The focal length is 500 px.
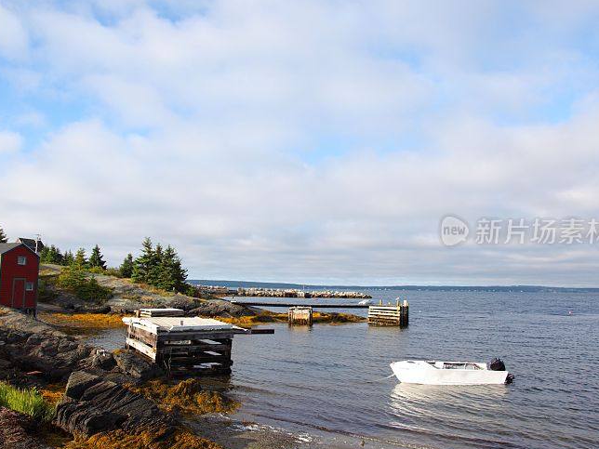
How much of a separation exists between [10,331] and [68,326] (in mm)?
22144

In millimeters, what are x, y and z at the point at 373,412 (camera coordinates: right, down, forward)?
(3173, 8115, 21448)

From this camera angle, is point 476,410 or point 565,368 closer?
point 476,410

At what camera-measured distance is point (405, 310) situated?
69.3 meters

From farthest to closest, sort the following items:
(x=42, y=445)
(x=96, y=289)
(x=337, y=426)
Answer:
(x=96, y=289), (x=337, y=426), (x=42, y=445)

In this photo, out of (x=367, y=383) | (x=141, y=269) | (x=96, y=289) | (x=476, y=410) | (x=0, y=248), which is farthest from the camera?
(x=141, y=269)

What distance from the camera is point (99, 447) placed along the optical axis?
12.5 m

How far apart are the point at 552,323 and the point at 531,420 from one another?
65.9 metres

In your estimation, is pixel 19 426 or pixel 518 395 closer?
pixel 19 426

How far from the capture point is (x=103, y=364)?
21.7 meters

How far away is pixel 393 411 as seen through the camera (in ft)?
71.9

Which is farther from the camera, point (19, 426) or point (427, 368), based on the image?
point (427, 368)

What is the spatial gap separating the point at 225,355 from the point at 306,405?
644cm

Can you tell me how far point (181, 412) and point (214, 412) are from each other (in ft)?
4.11

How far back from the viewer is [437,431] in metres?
19.2

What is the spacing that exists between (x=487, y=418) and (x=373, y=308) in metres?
48.2

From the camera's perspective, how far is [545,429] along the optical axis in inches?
801

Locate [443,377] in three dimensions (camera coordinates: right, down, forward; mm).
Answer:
(8073, 8669, 28254)

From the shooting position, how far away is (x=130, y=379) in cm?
2048

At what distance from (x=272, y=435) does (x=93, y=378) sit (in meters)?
6.16

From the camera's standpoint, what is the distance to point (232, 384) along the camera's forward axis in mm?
24678

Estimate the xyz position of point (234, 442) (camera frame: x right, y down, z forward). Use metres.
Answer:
(-2.01, 6.77, 15.17)

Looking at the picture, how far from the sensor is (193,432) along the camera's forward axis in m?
15.5
